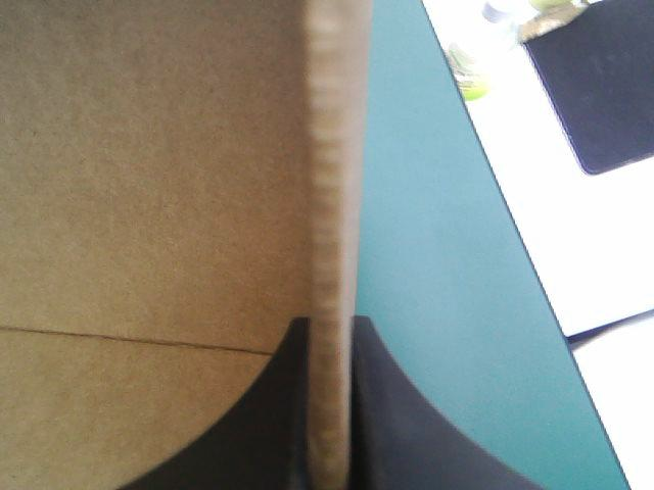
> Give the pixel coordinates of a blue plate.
not in frame
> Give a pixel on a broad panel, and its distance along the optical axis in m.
[154, 184], 0.18 metres
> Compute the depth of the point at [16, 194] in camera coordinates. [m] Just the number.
0.18
